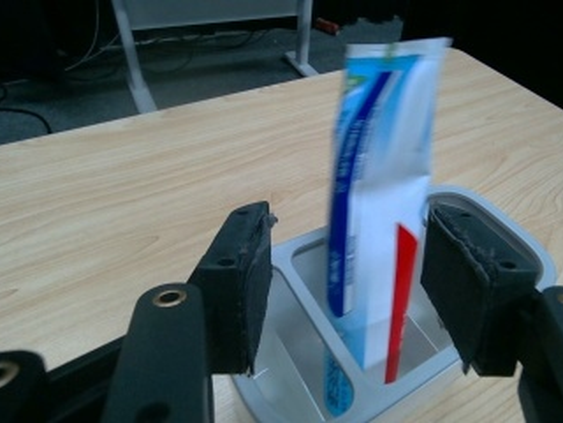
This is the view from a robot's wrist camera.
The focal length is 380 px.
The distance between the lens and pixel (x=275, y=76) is 175.9 cm.
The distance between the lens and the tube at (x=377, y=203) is 13.2 cm.
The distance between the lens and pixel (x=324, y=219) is 33.4 cm.
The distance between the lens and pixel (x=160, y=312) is 6.5 cm.
